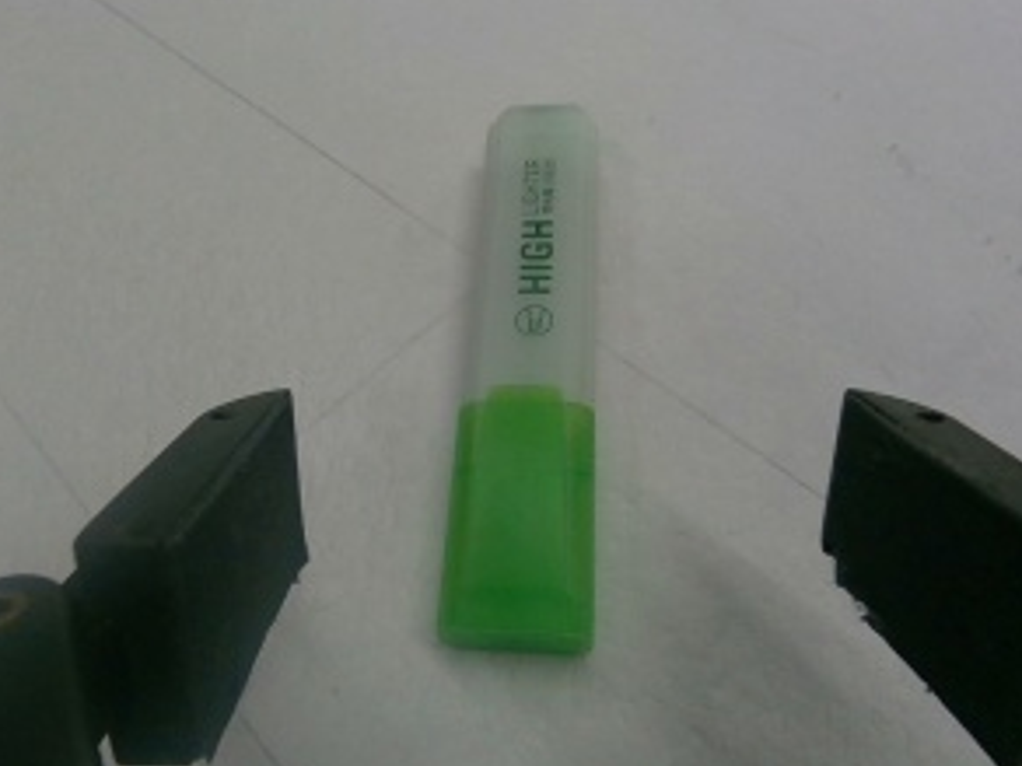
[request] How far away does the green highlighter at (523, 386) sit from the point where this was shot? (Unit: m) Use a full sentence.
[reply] The camera is separated from the green highlighter at (523, 386) by 0.132 m.
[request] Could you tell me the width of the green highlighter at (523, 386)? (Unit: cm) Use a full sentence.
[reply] The true width of the green highlighter at (523, 386) is 2.2 cm.
